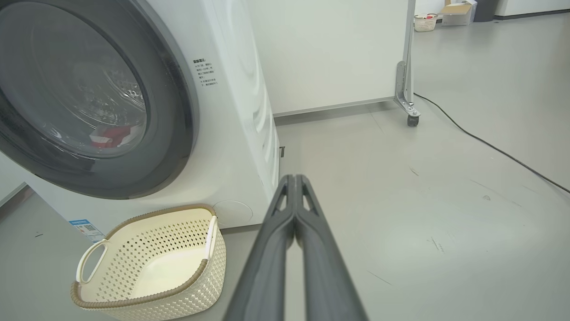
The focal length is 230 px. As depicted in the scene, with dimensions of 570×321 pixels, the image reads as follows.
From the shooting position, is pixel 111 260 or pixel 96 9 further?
pixel 111 260

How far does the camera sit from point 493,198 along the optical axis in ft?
1.69

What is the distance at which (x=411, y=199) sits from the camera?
22.09 inches

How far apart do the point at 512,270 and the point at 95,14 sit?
2.499 ft

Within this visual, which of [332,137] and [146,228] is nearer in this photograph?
[146,228]

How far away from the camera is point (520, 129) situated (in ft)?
2.27

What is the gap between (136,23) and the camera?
0.27 metres

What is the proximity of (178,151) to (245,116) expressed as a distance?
128 millimetres

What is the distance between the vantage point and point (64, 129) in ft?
1.23

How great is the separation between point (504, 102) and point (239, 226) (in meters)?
1.04

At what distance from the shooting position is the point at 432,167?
63.3cm

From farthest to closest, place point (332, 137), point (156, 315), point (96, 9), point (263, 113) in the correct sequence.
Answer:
1. point (332, 137)
2. point (263, 113)
3. point (156, 315)
4. point (96, 9)

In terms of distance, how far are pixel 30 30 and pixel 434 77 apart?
4.548 ft

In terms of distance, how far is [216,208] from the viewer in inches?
20.41

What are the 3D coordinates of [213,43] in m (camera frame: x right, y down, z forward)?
(-0.102, -0.165, 0.316)

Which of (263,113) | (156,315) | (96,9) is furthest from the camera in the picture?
(263,113)

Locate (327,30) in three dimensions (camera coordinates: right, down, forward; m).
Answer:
(0.146, -0.452, 0.784)

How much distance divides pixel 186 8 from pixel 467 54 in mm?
1613

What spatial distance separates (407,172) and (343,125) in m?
0.35

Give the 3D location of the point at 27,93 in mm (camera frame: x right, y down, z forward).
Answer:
(-411, -106, 336)

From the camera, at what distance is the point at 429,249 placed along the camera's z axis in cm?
45.3

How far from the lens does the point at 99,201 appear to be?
50.9 centimetres

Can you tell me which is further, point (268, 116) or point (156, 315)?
point (268, 116)
